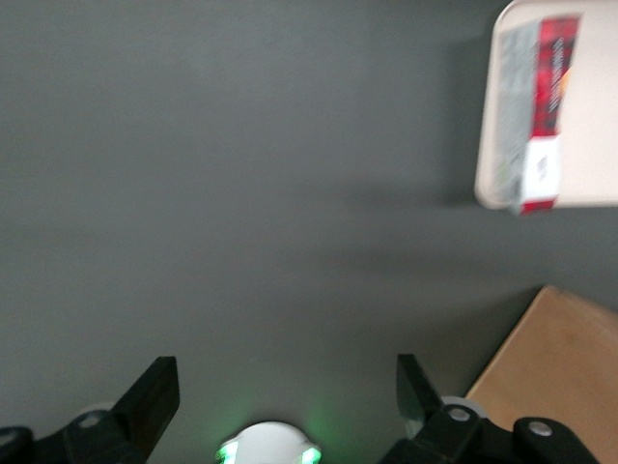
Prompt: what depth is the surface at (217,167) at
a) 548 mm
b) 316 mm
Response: a

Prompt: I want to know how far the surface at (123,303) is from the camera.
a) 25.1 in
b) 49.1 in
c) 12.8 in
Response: a

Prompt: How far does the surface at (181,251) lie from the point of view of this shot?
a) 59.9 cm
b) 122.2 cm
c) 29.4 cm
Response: a

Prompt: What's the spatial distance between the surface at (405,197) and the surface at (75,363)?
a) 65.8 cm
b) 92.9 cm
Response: a

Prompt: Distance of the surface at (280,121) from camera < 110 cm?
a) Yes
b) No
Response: a

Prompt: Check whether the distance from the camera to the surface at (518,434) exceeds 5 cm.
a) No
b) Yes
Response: b

